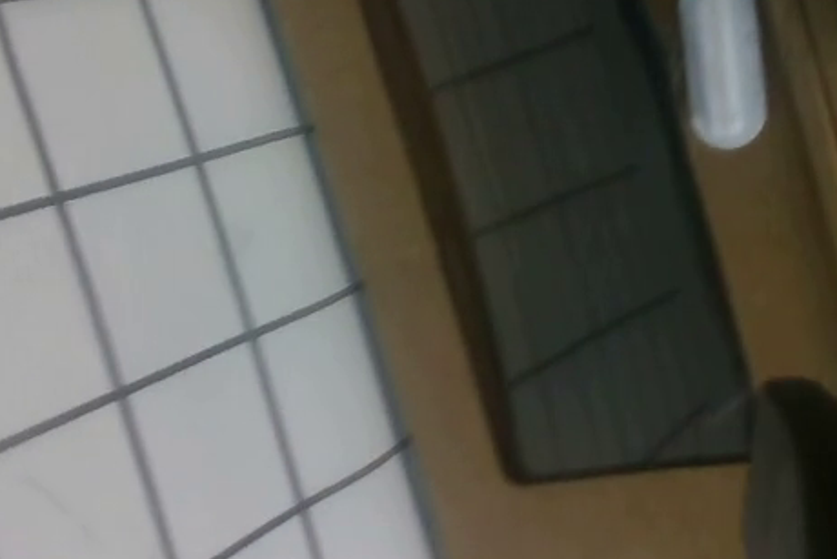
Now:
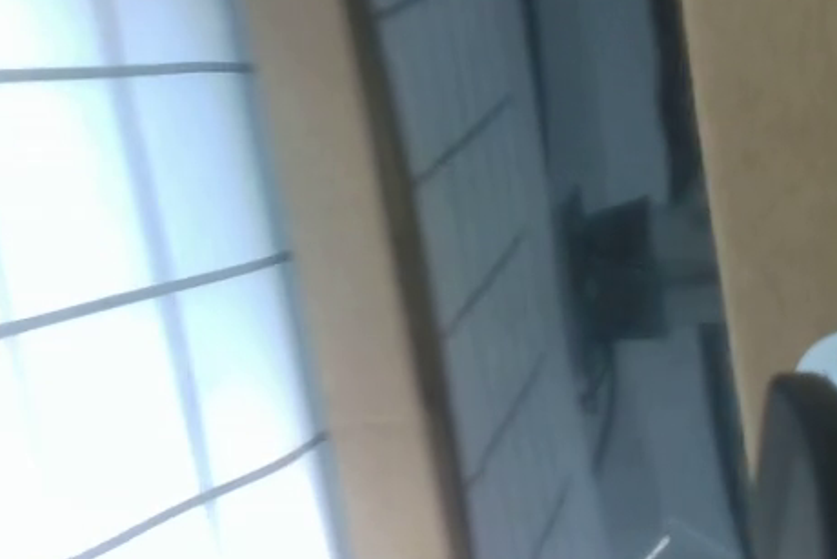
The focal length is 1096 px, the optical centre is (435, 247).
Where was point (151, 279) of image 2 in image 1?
[183, 148]
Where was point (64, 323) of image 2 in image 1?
[107, 185]
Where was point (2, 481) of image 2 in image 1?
[67, 311]
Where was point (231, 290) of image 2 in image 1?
[260, 157]
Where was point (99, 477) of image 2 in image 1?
[152, 311]
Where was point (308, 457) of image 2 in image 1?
[346, 303]
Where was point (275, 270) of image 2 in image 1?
[300, 139]
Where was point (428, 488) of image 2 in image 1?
[448, 312]
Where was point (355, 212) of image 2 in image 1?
[354, 75]
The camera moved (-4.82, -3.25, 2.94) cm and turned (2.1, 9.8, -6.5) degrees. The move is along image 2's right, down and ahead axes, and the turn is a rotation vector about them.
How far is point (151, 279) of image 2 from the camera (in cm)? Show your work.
Match in image 1: (183, 148)
Lens distortion: small
With the camera's turn undone = (183, 148) rotated by (-2.1, -9.8, 6.5) degrees = (-11, 144)
Disparity in x = -11 - 151 = -162 px
Pixels from centre = -11 - 435 = -446 px
Depth = (focal length * move right - pixels from centre * move ahead) / disparity = (1096 * (-4.82) - (-446) * 2.94) / (-162) = (-5282.72 - (-1311.24)) / (-162) = -3971.48 / (-162) = 24.5 cm
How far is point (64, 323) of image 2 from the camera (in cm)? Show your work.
Match in image 1: (107, 185)
Lens distortion: small
With the camera's turn undone = (107, 185) rotated by (-2.1, -9.8, 6.5) degrees = (-101, 172)
Disparity in x = -101 - 64 = -165 px
Pixels from centre = -101 - 435 = -536 px
Depth = (focal length * move right - pixels from centre * move ahead) / disparity = (1096 * (-4.82) - (-536) * 2.94) / (-165) = (-5282.72 - (-1575.84)) / (-165) = -3706.88 / (-165) = 22.5 cm
